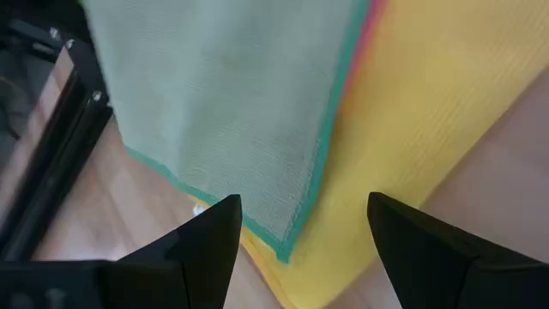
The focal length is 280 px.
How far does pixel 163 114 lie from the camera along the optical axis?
0.184 m

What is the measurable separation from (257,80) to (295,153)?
0.141 ft

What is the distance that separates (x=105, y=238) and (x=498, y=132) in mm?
293

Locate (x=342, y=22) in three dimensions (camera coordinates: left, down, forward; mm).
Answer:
(-27, -56, 115)

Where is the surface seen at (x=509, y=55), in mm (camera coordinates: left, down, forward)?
(-82, -36, 97)

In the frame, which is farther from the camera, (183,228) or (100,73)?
(100,73)

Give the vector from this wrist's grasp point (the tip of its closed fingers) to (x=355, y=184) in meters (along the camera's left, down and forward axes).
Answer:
(-0.024, -0.007, 0.013)

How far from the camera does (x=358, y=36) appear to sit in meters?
0.115

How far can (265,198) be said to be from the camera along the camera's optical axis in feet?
0.474

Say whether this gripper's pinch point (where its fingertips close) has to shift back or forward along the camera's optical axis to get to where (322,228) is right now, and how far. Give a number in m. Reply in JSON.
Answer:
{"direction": "forward", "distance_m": 0.021}

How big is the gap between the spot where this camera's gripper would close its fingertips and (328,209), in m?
0.024

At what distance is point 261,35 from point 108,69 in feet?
0.422

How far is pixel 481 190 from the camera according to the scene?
10.7 cm

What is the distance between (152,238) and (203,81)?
0.426 feet

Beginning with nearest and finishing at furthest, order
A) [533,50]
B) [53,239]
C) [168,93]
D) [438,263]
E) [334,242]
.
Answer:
[438,263]
[533,50]
[334,242]
[168,93]
[53,239]

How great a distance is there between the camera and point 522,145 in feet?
0.335

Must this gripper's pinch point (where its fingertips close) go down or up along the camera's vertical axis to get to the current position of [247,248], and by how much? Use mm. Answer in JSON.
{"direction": "down", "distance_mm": 31}

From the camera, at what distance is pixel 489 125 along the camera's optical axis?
105 millimetres

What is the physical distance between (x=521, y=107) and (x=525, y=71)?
14mm

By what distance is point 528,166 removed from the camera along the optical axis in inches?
3.96

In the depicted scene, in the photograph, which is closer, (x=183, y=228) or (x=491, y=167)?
(x=183, y=228)

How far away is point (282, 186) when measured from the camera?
13.9 cm

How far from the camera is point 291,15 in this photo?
12.7 centimetres

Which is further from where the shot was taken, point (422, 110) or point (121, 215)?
point (121, 215)

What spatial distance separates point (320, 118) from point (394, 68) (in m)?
0.037

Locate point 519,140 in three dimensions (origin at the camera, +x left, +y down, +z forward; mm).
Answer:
(-91, -6, 103)

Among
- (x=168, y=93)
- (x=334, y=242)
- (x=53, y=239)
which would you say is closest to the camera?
(x=334, y=242)
